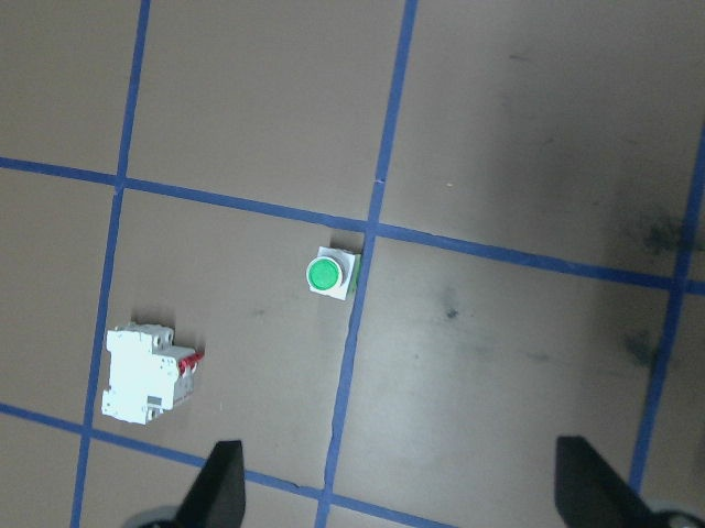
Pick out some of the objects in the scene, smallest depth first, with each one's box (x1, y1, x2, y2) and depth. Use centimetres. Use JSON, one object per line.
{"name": "white block with green button", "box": [306, 246, 360, 300], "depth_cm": 37.2}
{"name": "white plastic block", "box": [101, 322, 203, 425], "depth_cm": 42.9}

